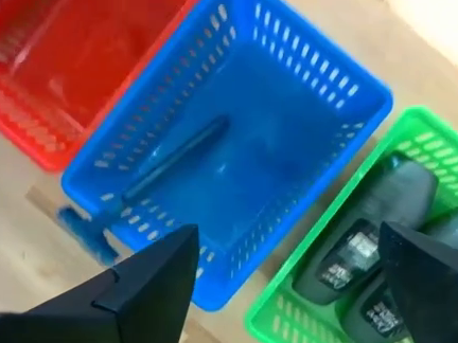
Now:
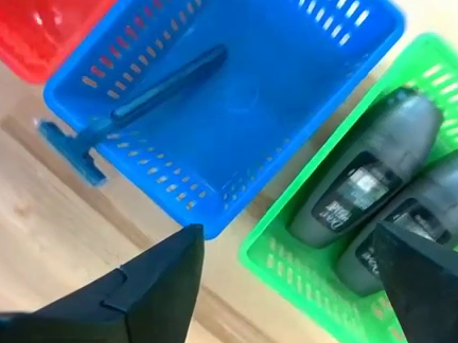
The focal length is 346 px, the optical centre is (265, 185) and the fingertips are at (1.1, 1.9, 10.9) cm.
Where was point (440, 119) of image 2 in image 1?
[435, 181]
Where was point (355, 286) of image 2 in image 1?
[363, 341]
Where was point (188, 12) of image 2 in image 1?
[189, 87]
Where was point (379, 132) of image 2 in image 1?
[372, 201]
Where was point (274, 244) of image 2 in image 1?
[281, 302]
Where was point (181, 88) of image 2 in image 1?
[187, 159]
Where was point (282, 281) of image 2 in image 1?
out of view
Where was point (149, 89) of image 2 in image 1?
[156, 167]
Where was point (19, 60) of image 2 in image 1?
[40, 151]
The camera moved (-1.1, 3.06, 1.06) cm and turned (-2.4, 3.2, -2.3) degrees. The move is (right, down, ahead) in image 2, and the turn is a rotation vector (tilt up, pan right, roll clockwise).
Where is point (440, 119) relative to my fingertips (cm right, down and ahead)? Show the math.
Same point in image 1: (435, 181)
Lens distortion: small
With the camera's turn undone = (435, 181) rotated by (2.4, -3.2, 2.3) degrees = (412, 173)
Shift in y = 173 - 119 = 54 px
Pixels from centre = 173 - 185 = -12 px
Depth = (focal length * move down - pixels from centre * move ahead) / shift = (346 * 3.06 - (-12) * 1.06) / 54 = (1058.76 - (-12.72)) / 54 = 1071.48 / 54 = 19.8 cm
Right of the camera = (x - centre x) * depth / focal length = (440 - 265) * 19.8 / 346 = 10.0 cm
Down from the camera = (y - centre y) * depth / focal length = (119 - 185) * 19.8 / 346 = -3.8 cm
Offset = (right, down, depth) - fingertips = (10.0, -3.8, 19.8) - (1.1, 1.9, 10.9) = (8.9, -5.7, 8.9) cm
Would the fingertips close on that exact spot? no
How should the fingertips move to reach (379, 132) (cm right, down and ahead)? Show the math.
Same point in image 1: (372, 201)
Lens distortion: small
With the camera's turn undone = (372, 201) rotated by (2.4, -3.2, 2.3) degrees = (351, 190)
Shift in y = 190 - 132 = 58 px
Pixels from centre = 190 - 185 = 5 px
Depth = (focal length * move down - pixels from centre * move ahead) / shift = (346 * 3.06 - 5 * 1.06) / 58 = (1058.76 - 5.3) / 58 = 1053.46 / 58 = 18.2 cm
Right of the camera = (x - centre x) * depth / focal length = (379 - 265) * 18.2 / 346 = 6.0 cm
Down from the camera = (y - centre y) * depth / focal length = (132 - 185) * 18.2 / 346 = -2.8 cm
Offset = (right, down, depth) - fingertips = (6.0, -2.8, 18.2) - (1.1, 1.9, 10.9) = (4.9, -4.7, 7.3) cm
Would the fingertips close on that exact spot? no
